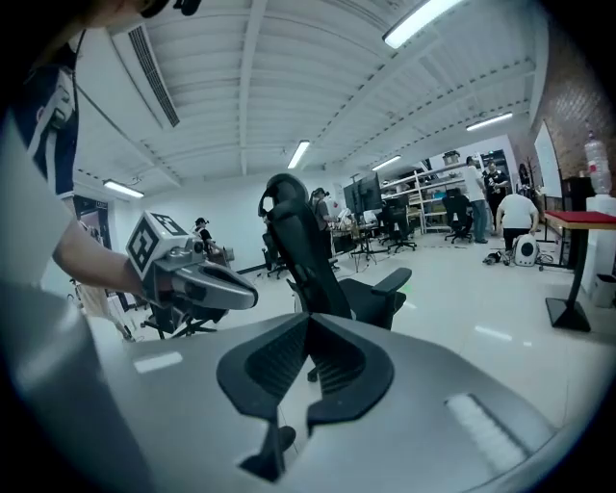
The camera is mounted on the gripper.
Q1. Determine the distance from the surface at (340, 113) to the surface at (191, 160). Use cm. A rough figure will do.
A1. 319

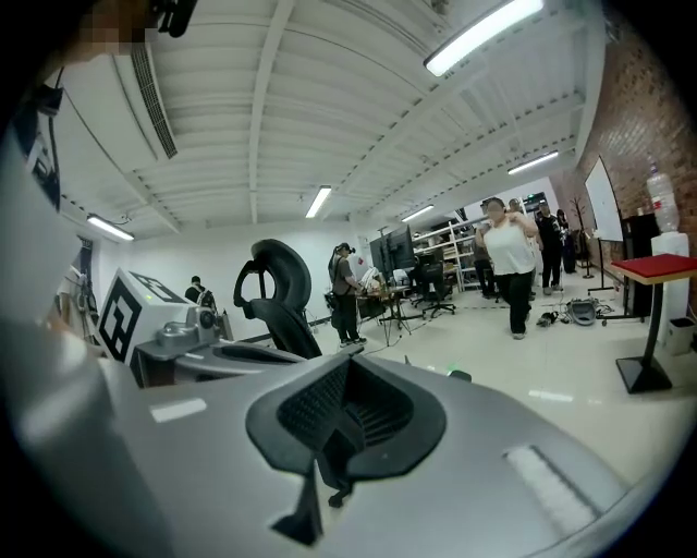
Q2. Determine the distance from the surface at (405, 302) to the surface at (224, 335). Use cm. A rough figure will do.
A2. 432

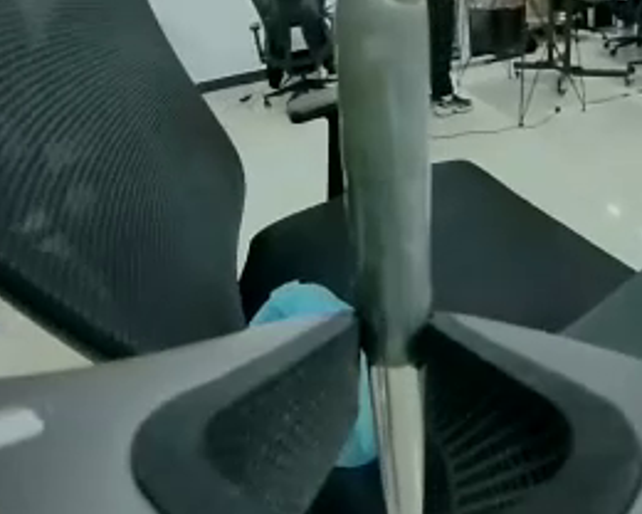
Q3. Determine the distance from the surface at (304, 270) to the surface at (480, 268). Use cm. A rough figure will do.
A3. 24

